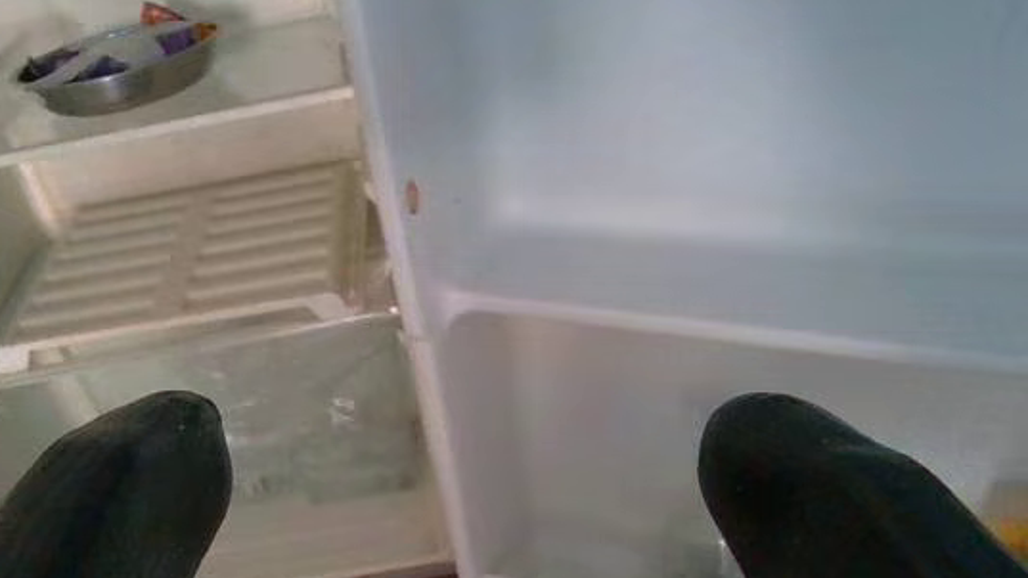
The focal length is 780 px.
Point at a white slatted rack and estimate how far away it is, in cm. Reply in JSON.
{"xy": [140, 266], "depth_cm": 66.5}
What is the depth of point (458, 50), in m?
0.33
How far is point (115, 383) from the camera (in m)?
0.67
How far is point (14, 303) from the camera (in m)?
0.67
